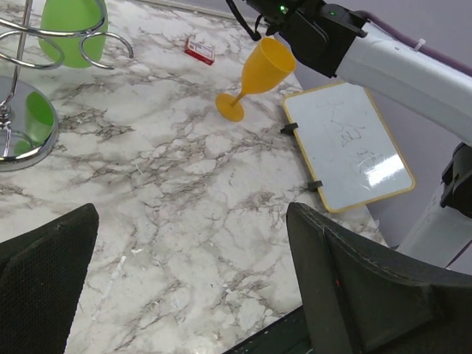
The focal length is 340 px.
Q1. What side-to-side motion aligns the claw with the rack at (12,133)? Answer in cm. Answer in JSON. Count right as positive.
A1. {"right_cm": -25.2}

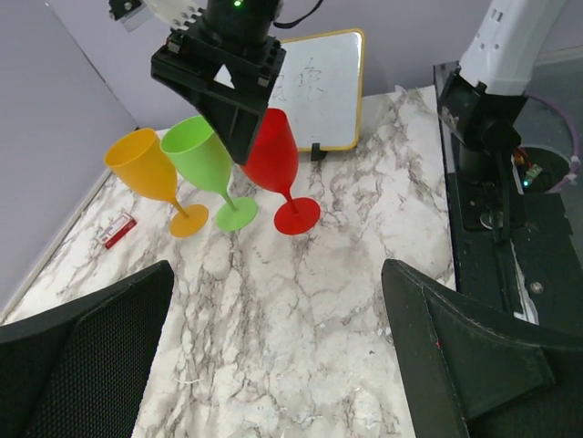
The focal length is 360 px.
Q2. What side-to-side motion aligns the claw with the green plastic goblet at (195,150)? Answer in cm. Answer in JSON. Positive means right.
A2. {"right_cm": -11.7}

